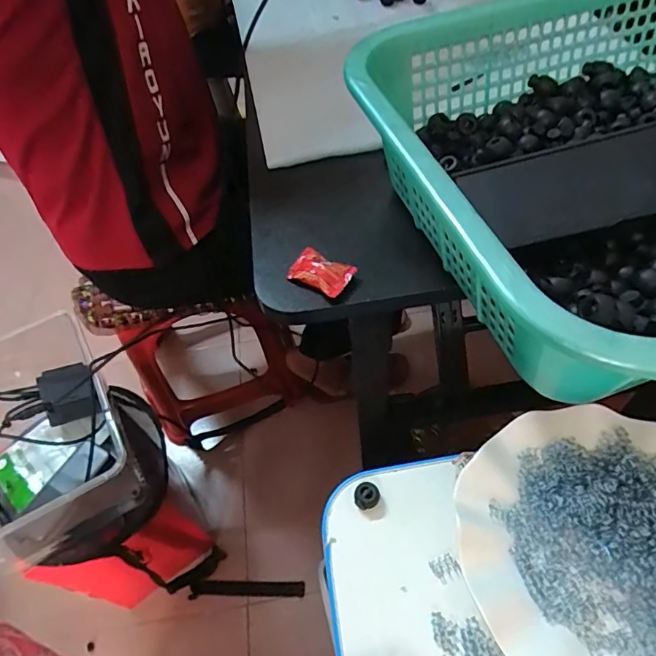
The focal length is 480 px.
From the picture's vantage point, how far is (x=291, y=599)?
0.90 metres

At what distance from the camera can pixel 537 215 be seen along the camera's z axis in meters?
0.30

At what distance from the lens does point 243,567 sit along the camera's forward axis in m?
0.93

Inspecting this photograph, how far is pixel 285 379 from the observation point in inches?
41.29

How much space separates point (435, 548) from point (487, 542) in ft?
0.12

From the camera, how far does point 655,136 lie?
316mm

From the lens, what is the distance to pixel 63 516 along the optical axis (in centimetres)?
63.9

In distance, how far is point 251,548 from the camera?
0.96 metres

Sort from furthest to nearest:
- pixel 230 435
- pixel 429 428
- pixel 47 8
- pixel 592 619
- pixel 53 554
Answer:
pixel 230 435 > pixel 53 554 > pixel 429 428 > pixel 47 8 > pixel 592 619

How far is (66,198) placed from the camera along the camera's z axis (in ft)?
2.08

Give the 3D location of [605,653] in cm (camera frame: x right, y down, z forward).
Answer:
(15.9, 18.6, 27.5)

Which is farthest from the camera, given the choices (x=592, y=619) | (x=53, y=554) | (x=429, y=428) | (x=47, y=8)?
(x=53, y=554)

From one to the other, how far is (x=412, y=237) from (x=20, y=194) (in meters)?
2.24

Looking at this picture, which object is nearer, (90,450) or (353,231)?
(353,231)

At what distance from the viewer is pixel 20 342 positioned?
72.9 cm

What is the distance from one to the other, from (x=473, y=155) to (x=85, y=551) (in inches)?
27.30

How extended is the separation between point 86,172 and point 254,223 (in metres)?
0.32

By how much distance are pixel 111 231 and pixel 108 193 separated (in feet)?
0.18

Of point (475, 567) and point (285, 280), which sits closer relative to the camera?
point (475, 567)

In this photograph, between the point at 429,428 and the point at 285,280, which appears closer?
the point at 285,280

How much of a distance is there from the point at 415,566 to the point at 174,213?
0.51 meters

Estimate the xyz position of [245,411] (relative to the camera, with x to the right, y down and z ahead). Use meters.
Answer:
(-0.186, 0.189, 1.087)

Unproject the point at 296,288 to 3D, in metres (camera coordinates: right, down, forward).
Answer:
(-0.023, -0.028, 0.341)
